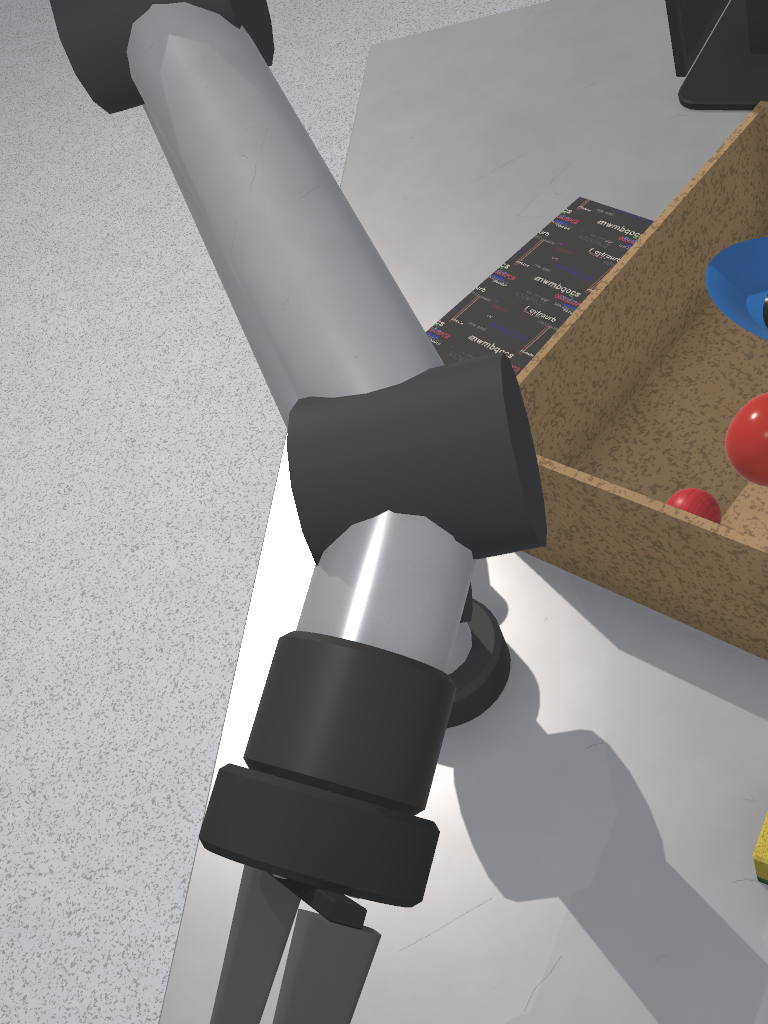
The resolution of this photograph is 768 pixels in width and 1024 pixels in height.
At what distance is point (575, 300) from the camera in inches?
40.32

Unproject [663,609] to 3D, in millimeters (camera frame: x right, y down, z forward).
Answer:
(191, 67, 821)

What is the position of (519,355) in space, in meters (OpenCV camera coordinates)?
(0.113, -0.130, 1.001)

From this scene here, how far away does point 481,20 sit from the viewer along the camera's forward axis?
145.0 cm

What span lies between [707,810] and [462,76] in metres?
0.947

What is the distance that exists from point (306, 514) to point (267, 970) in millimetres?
173

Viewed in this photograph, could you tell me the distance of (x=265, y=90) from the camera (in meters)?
0.494

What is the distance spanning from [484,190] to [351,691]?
921 mm

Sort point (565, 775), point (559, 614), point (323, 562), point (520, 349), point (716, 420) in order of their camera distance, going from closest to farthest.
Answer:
point (323, 562)
point (565, 775)
point (559, 614)
point (716, 420)
point (520, 349)

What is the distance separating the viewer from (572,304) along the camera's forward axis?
1022 mm

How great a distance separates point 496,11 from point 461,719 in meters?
2.492

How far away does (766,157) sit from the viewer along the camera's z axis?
993 mm

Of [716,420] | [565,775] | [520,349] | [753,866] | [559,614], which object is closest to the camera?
[753,866]

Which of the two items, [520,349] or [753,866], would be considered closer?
[753,866]

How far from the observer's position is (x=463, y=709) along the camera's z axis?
0.803m

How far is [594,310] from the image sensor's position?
880 millimetres

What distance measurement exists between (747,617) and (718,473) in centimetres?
16.3

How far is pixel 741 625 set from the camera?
0.768 meters

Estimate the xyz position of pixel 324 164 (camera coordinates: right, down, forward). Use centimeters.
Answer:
(-2.4, -14.1, 48.7)

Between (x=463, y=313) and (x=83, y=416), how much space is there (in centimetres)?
145.2

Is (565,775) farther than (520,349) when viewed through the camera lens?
No

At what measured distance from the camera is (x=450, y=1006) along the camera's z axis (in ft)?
2.291
